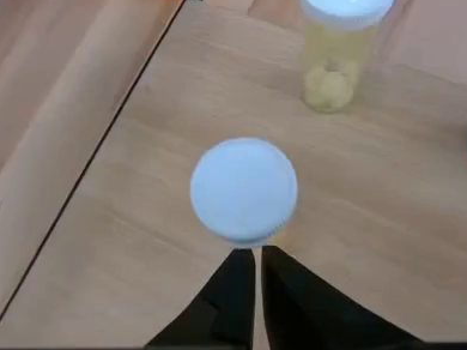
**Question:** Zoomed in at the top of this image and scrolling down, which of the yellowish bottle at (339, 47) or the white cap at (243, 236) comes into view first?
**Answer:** the yellowish bottle

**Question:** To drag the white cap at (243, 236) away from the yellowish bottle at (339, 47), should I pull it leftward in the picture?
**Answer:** yes

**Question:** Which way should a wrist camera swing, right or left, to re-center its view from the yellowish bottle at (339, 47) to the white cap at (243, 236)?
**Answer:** left

